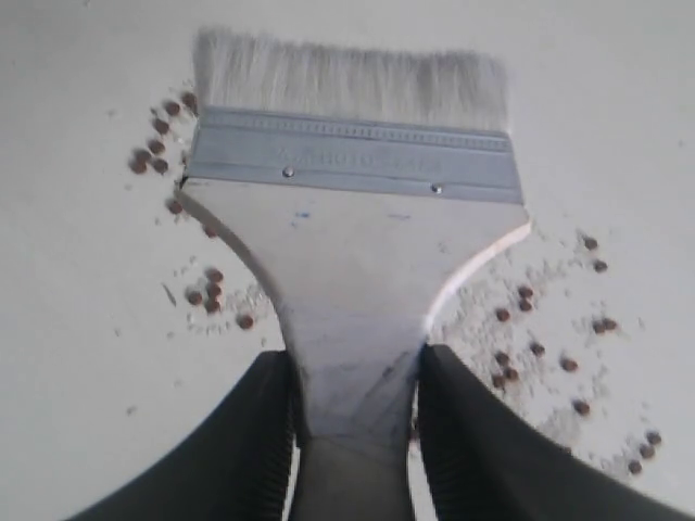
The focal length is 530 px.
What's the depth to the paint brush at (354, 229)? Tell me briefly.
About 11.5 cm.
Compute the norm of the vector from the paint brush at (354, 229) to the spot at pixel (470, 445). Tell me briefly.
About 5.3 cm, straight-line.
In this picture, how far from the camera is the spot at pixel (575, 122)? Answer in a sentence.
The camera is 36.1 cm from the spot at pixel (575, 122).
